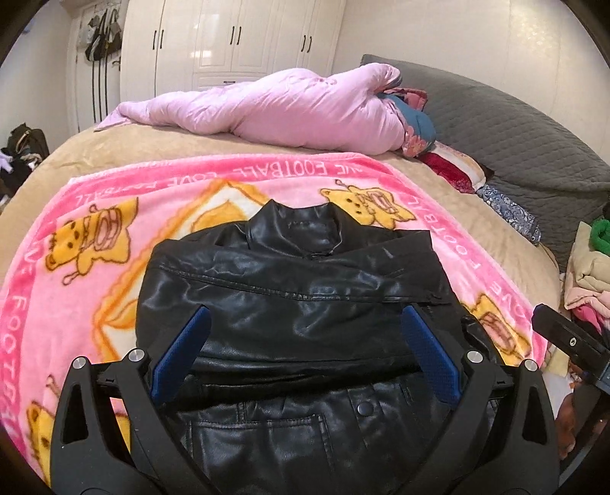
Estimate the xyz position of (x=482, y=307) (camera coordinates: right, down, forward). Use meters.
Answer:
(0.323, 0.118, 0.326)

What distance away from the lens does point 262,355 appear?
0.627 feet

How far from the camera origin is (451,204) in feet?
2.235

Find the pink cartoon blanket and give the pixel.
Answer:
(95, 244)

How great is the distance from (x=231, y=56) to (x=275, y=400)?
8.807ft

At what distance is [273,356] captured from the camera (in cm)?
19.3

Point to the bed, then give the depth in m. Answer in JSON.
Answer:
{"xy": [160, 145], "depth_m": 0.685}

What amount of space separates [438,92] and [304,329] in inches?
63.86

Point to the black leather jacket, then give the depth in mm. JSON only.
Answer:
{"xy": [297, 289], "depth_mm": 273}

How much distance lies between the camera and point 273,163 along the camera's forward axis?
574mm

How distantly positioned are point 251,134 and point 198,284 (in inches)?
27.25

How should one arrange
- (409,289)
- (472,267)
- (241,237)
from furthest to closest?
(472,267) → (241,237) → (409,289)

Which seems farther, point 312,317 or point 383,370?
point 312,317

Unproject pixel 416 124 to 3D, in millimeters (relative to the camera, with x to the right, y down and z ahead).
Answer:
(517, -545, 895)

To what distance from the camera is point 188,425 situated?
0.481 feet

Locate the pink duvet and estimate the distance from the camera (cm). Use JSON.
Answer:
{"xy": [275, 103], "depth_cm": 66.5}

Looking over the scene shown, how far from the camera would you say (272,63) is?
1.984 meters

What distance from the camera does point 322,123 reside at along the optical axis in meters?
0.706

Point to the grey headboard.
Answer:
(507, 126)

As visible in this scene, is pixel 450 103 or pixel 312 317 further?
pixel 450 103

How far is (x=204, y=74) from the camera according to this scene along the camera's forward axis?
69.52 inches

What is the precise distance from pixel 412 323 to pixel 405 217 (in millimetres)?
458
